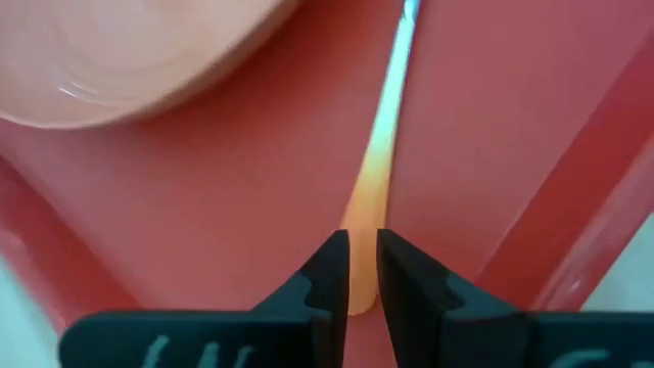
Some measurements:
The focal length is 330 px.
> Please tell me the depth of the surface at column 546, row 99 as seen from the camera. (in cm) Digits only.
11.3
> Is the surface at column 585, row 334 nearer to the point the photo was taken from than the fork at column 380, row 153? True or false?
true
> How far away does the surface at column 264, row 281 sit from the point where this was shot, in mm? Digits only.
138
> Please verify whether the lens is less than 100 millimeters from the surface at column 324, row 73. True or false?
false
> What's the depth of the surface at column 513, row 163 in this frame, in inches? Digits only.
4.5
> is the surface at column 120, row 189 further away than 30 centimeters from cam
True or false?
false
